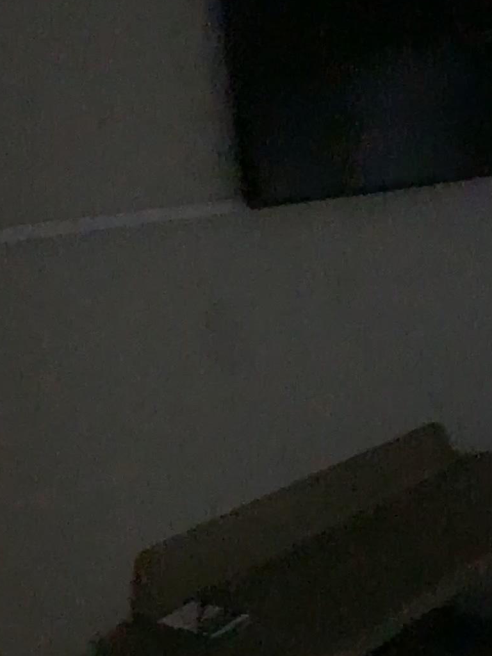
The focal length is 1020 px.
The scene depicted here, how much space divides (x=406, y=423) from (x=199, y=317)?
97cm

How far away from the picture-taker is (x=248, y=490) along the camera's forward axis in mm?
2761

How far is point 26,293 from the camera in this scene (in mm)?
2246

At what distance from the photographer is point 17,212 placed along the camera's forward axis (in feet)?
7.29

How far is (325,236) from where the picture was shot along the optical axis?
2957 millimetres

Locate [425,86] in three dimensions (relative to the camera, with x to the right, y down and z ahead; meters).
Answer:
(0.56, -0.75, 3.14)

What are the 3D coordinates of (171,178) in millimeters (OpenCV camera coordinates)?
(-183, -368, 2530)

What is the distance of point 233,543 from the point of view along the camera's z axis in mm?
2667

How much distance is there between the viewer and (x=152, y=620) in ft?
7.86

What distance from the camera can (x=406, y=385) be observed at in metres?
3.27

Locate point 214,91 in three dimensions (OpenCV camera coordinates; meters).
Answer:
(-0.08, -0.60, 2.62)

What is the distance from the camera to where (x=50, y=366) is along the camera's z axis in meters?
2.30

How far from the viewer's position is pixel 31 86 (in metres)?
2.24
